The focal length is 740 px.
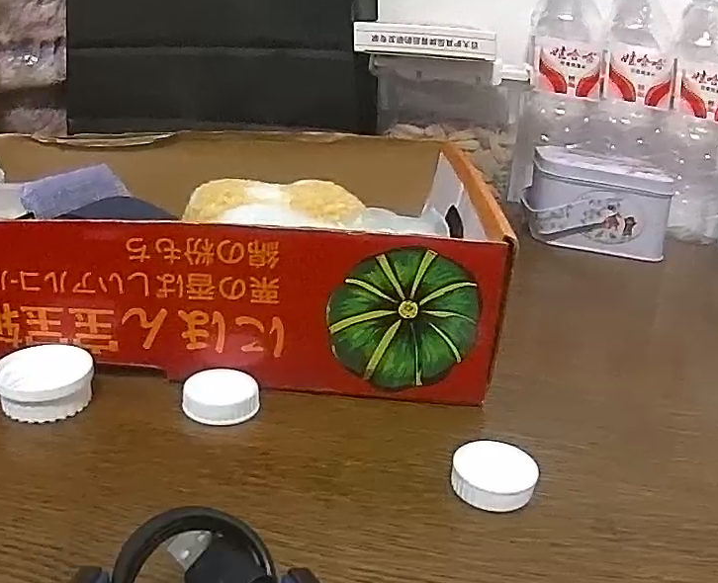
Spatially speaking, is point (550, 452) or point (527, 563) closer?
point (527, 563)

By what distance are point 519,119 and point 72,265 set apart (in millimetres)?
374

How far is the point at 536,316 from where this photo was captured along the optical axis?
0.406 meters

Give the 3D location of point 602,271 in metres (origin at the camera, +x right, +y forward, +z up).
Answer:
(0.172, 0.500, 0.018)

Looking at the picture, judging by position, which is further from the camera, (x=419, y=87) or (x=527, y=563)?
(x=419, y=87)

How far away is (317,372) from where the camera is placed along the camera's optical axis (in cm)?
29.5

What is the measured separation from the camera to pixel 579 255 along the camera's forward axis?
1.733 ft

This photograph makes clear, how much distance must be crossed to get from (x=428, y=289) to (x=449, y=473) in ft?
0.228

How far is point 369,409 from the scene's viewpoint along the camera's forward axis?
293 mm

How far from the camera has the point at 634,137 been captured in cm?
58.7

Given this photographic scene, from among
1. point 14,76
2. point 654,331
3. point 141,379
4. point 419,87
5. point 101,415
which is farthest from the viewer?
point 14,76

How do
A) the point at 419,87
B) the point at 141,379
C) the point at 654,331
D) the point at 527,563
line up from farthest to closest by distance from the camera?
1. the point at 419,87
2. the point at 654,331
3. the point at 141,379
4. the point at 527,563

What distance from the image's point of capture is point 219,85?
0.578 metres

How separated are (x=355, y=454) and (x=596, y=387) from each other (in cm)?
13.2

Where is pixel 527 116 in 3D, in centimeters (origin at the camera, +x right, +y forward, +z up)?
(14.4, 59.8, 14.8)

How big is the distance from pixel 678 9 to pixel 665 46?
0.168 ft

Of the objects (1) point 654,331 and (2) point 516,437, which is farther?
(1) point 654,331

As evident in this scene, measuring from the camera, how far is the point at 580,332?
15.39 inches

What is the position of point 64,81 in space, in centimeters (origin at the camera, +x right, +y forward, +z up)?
(-25.4, 61.1, 19.7)

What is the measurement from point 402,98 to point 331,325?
0.309m

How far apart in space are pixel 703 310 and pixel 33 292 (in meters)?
0.397

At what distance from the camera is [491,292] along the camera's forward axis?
0.281 meters

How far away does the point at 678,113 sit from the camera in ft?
1.877
